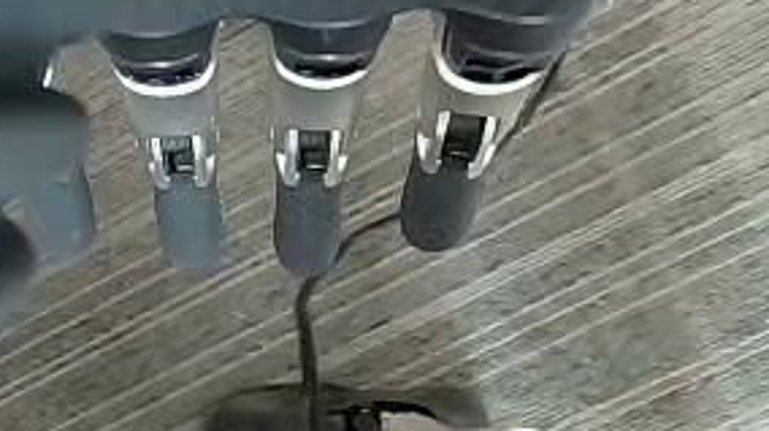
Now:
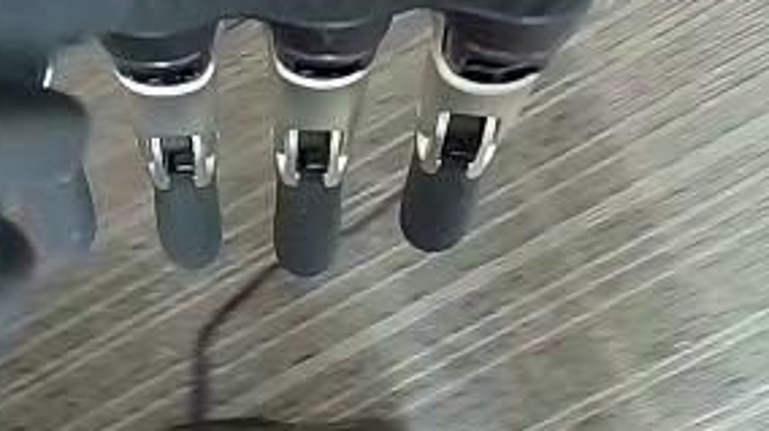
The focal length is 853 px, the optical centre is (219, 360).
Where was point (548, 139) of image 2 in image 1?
[633, 108]
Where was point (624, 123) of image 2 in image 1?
[715, 92]
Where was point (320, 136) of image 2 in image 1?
on the gripper
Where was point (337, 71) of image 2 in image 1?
on the gripper
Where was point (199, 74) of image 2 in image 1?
on the gripper
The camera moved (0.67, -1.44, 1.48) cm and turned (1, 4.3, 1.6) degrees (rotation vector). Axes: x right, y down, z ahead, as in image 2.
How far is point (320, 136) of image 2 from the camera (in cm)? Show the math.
Same point in image 1: it moves with the camera, so can't triangulate
Estimated depth ≈ 18.9 cm
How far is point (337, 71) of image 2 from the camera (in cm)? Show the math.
Same point in image 1: it moves with the camera, so can't triangulate
Estimated depth ≈ 16.6 cm
